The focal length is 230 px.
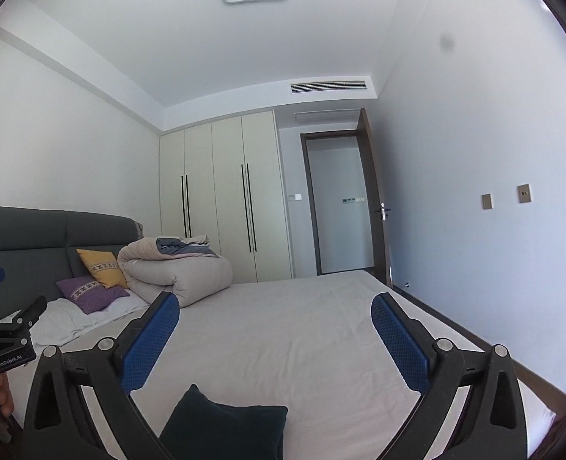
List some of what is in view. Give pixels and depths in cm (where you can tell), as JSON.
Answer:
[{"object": "rolled beige duvet", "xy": [175, 275], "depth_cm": 126.4}, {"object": "light bed sheet", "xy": [301, 324]}, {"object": "purple pillow", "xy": [88, 290], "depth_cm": 101.9}, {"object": "small dark navy garment", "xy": [225, 426]}, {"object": "yellow pillow", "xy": [101, 267], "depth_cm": 122.5}, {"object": "open door", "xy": [373, 191]}]

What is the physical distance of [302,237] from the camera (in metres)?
3.147

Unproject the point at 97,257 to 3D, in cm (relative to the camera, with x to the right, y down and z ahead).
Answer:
(-132.0, 18.2, 127.6)

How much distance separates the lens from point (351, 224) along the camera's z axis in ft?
12.946

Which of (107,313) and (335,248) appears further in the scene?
(335,248)

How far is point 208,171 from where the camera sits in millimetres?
2675

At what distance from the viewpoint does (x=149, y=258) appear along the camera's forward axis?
4.390 feet

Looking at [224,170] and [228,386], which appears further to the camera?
[224,170]

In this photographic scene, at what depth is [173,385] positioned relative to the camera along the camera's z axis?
0.522 metres

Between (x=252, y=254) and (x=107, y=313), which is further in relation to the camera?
(x=252, y=254)

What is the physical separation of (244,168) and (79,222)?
1.857 meters

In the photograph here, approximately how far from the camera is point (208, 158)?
2681 mm

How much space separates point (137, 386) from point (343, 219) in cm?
404.2

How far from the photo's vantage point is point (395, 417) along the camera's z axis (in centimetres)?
33.1

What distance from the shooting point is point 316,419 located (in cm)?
39.1

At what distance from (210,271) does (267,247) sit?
45.52 inches

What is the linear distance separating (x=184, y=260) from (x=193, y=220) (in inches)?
54.96

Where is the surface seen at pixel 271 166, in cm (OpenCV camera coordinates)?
(-12.7, -72.8, 261.6)
